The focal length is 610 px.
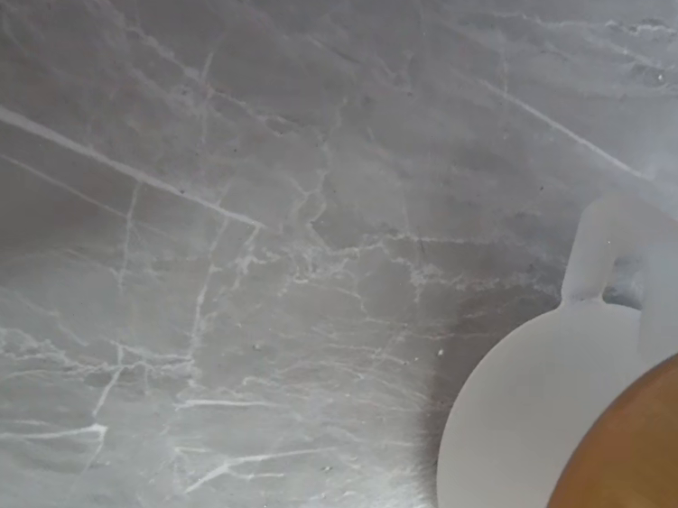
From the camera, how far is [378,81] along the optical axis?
19.2 cm

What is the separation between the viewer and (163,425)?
19.0cm

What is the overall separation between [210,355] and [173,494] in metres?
0.041

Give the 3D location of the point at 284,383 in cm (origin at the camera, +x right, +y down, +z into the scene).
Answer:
(-1.5, 3.8, 19.2)

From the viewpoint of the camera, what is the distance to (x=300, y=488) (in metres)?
0.193

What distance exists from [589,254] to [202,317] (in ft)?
0.405

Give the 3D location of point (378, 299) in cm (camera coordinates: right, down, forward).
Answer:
(1.3, 1.4, 19.3)

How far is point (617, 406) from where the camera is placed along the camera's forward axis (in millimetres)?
100

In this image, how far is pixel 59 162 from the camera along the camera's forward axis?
0.188 metres

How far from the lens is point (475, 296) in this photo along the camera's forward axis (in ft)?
0.639

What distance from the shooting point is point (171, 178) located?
0.622ft

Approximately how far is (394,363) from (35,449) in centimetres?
10.1

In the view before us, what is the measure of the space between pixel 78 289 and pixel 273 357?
5.3cm

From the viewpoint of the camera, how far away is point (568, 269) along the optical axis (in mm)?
196
